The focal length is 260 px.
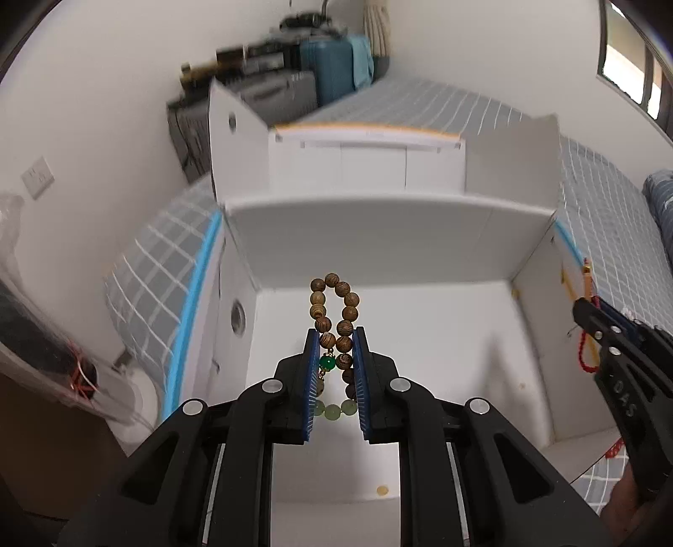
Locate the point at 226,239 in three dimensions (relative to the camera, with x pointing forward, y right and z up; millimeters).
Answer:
(201, -90, 31)

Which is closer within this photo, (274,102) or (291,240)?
(291,240)

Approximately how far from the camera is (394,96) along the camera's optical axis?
773 millimetres

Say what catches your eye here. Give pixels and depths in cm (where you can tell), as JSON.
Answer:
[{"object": "open white cardboard box", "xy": [421, 261], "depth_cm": 25.9}, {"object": "brown wooden bead bracelet", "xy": [335, 312]}]

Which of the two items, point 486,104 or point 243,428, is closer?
point 243,428

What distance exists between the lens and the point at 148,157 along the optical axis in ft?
1.920

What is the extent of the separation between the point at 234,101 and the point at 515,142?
353 millimetres

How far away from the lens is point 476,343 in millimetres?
245

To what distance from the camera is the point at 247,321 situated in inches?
9.88

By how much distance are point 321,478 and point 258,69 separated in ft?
3.107

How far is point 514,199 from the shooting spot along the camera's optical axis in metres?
0.273

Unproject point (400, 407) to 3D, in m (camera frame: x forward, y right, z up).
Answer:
(0.070, 0.020, -0.040)

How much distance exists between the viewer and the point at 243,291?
0.805ft

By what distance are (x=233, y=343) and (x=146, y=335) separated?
166mm

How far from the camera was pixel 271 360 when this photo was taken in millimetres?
243

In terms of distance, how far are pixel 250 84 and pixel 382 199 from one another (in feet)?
2.255

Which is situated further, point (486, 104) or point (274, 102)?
point (486, 104)

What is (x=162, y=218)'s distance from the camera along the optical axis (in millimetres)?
377
